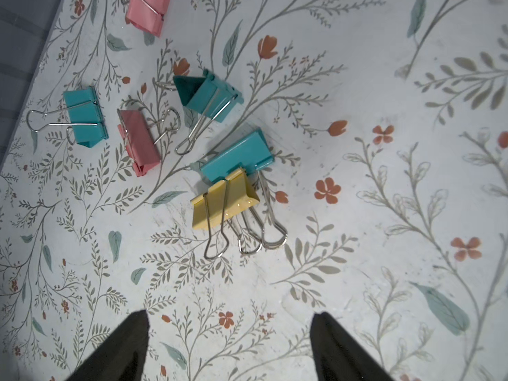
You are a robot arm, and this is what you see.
Is the pink binder clip at (142, 9) left or right of the gripper, and by how much?
[A] left 8 centimeters
[B] right 8 centimeters
[A]
What's the along-axis gap between the gripper tips and the pink binder clip at (142, 9)?
[A] 17 centimeters
[B] 11 centimeters
[C] 25 centimeters
[A]
The gripper must shift which way to line up with the teal binder clip at (82, 107), left or right?
[A] right
[B] left
[B]
How far is the yellow clip at (242, 195) from the end effector fingertips?
[A] 4 centimeters
[B] 8 centimeters
[C] 15 centimeters
[D] 2 centimeters
[B]
how far do the fingers have to go forward to get to the teal binder clip at (82, 107)
[A] 10 centimeters
[B] 49 centimeters
[C] 17 centimeters
[D] 29 centimeters
[C]
